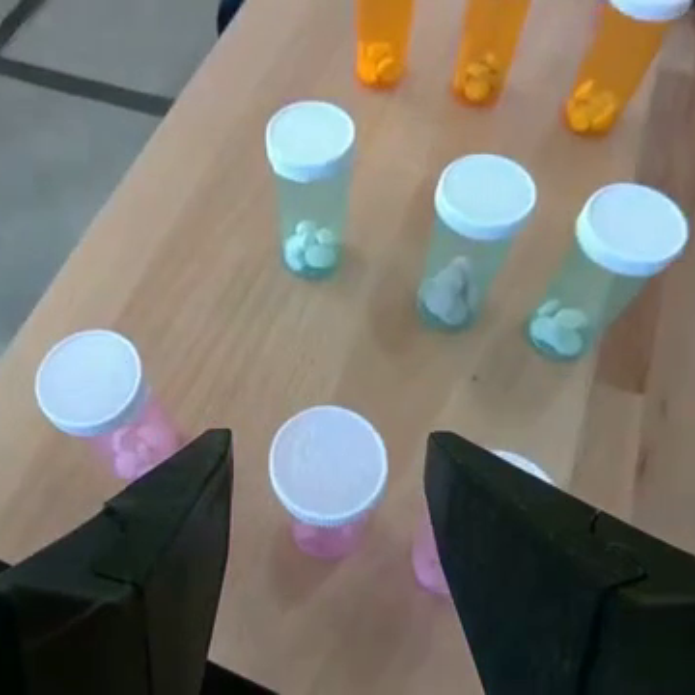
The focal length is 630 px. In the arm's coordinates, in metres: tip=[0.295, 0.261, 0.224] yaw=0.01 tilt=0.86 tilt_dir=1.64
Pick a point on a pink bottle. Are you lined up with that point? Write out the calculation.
Pink bottle: pixel (327, 473)
Going straight down, the gripper lands at: (341, 506)
Error right in the image ≈ -0.003 m
Error up in the image ≈ 0.007 m
Image right, in the arm's axes = (cos(yaw), sin(yaw)) = (cos(0.01), sin(0.01)) = (1.000, 0.010)
Image up, in the arm's axes = (-sin(yaw), cos(yaw)) = (-0.010, 1.000)
Move = error right × image right + error up × image up = -0.003 × (1.000, 0.010) + 0.007 × (-0.010, 1.000) = (-0.003, 0.007) m
New position = tip + move = (0.295, 0.261) + (-0.003, 0.007) = (0.292, 0.268) m
Distance to move = √((-0.003)² + 0.007²) = 0.008 m
Lined up (within 0.02 m)? 0.008 < 0.02, so yes
